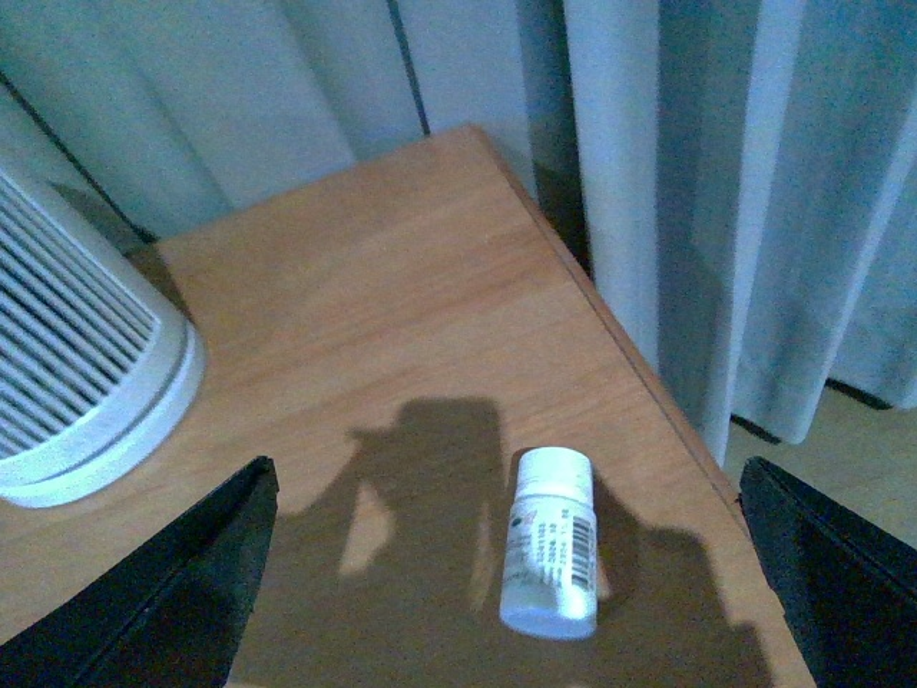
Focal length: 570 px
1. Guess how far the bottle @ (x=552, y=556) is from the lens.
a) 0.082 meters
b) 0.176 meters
b
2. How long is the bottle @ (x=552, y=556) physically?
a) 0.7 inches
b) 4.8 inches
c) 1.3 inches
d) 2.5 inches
d
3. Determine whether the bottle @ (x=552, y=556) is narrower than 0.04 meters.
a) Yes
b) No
a
